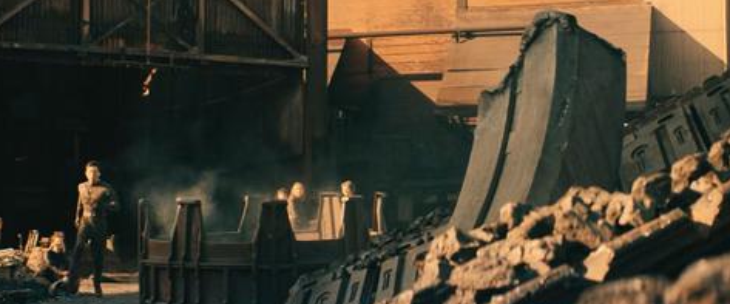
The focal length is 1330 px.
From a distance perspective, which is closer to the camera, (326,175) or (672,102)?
(672,102)

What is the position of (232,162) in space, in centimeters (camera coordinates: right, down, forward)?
(-256, 21, 2604)

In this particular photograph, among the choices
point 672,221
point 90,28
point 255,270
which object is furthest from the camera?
point 90,28

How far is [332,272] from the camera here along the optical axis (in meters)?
10.9

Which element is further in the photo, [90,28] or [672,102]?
[90,28]

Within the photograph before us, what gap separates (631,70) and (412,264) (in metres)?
20.3

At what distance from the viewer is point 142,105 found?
27.2 m

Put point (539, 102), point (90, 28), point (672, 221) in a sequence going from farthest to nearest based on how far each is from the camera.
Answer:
point (90, 28) → point (539, 102) → point (672, 221)

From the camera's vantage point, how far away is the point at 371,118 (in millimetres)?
31412

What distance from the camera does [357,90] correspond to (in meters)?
31.8

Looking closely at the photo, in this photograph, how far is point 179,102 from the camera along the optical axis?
2741cm

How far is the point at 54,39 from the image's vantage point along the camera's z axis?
22.7 m

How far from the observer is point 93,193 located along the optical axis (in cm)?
1800

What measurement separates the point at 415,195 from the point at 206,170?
5.48m

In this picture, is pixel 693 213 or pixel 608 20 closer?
pixel 693 213

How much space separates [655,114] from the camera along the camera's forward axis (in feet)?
43.8

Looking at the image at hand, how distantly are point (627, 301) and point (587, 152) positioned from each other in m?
4.60

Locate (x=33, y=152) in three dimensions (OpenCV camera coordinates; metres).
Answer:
(-6.46, -0.01, 26.49)

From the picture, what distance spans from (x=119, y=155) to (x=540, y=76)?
19.1 m

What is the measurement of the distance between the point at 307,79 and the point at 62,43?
172 inches

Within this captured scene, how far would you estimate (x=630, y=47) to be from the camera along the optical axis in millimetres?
28742

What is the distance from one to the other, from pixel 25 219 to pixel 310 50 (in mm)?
6581

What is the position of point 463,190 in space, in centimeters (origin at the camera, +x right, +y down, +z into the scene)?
(70, 27, 940)
